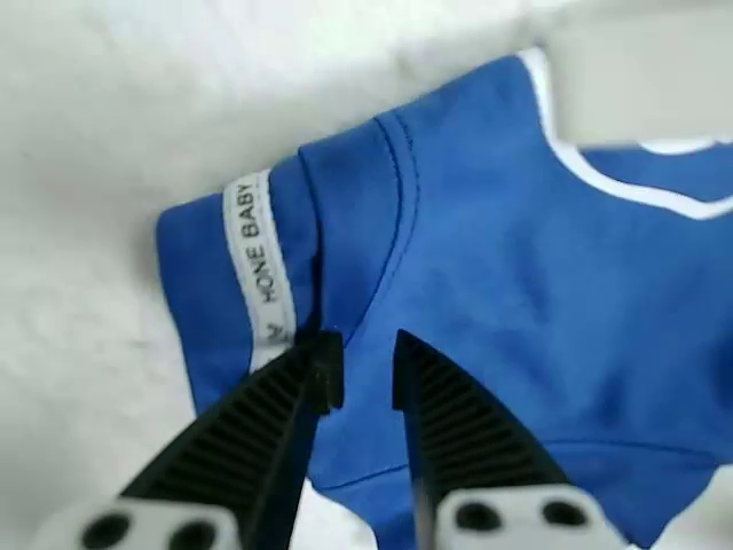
Input: the depth at the point at 274,403? A rough figure will do. Write numbers in words.
Output: Ten centimetres
Input: the depth at the point at 554,99? A rough figure will do. Write numbers in words.
Output: Thirteen centimetres
Input: the depth at the point at 325,354? A rough figure will do. Write numbers in words.
Output: Twelve centimetres
Input: the depth at the point at 274,339? A rough figure will do. Write numbers in words.
Output: Fourteen centimetres
